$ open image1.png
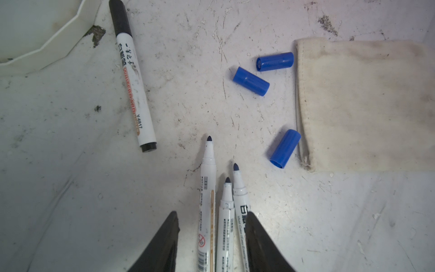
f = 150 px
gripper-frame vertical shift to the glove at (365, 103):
4.3 cm up
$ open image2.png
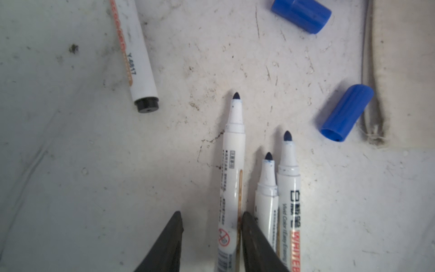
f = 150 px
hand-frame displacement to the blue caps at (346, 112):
8.2 cm to the right / 5.7 cm up / 2.6 cm forward
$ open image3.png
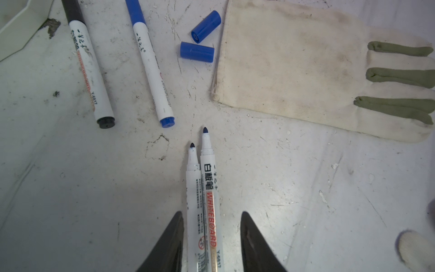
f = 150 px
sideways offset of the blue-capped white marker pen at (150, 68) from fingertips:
5.8 cm to the left
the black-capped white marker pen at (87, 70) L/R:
Left
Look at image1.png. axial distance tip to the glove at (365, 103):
9.1 cm
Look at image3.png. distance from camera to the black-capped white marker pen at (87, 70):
13.8 cm
